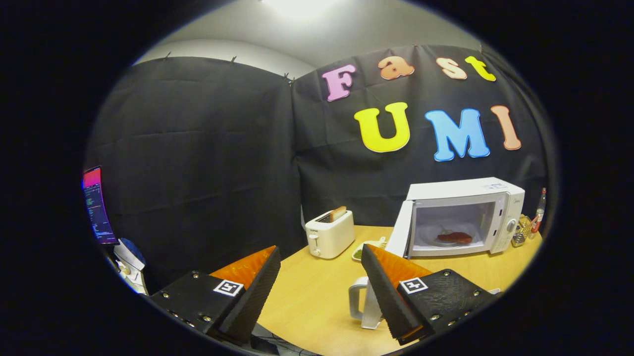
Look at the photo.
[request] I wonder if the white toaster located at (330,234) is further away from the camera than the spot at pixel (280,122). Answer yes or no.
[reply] no
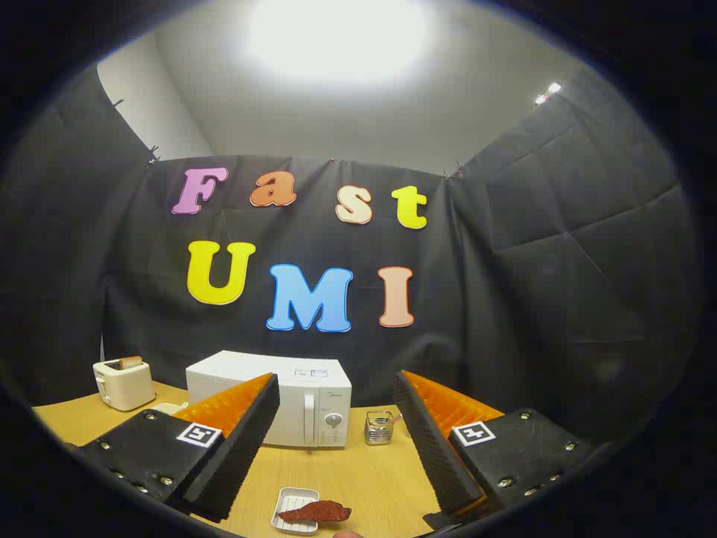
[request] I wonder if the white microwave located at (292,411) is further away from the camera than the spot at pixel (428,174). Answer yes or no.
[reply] no
